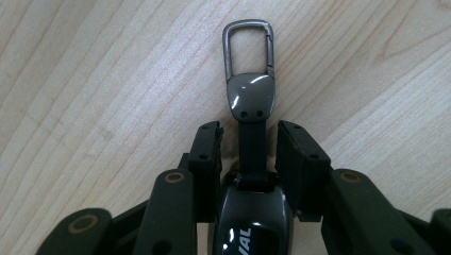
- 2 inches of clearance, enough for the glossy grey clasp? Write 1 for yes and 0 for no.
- 1
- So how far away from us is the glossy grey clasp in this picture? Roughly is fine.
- 4 inches
